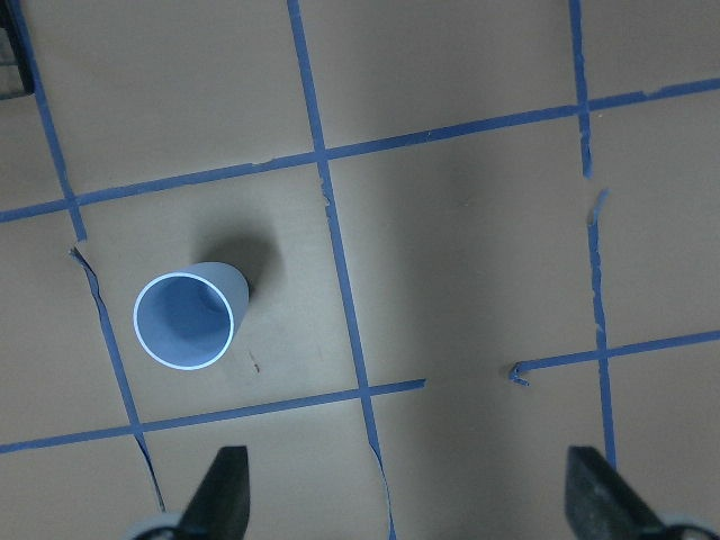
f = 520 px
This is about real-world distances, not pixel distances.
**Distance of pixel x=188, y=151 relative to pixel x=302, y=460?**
roughly 12.9 in

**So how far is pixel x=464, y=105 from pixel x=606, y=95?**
roughly 5.0 in

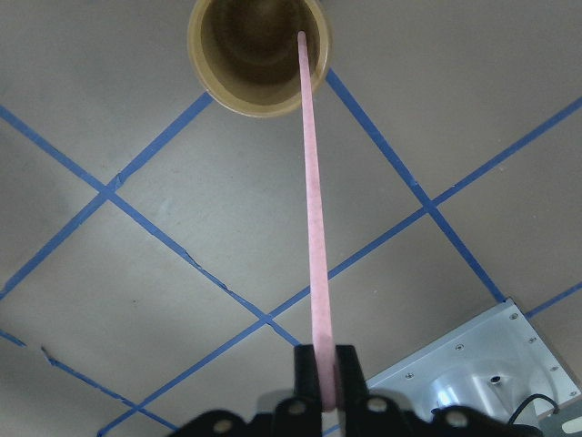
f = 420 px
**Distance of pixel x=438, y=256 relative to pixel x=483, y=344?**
roughly 6.4 in

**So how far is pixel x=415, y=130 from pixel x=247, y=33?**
roughly 7.1 in

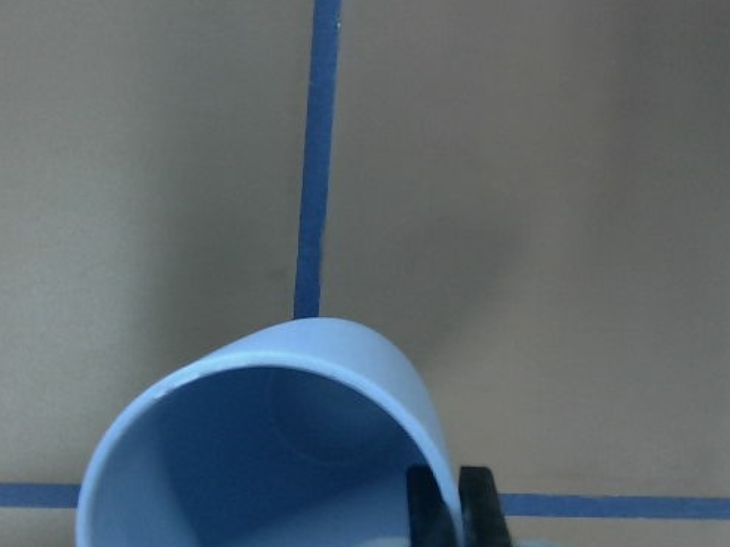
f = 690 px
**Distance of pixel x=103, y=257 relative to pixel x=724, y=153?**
roughly 9.7 in

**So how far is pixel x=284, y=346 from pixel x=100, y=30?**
roughly 6.1 in

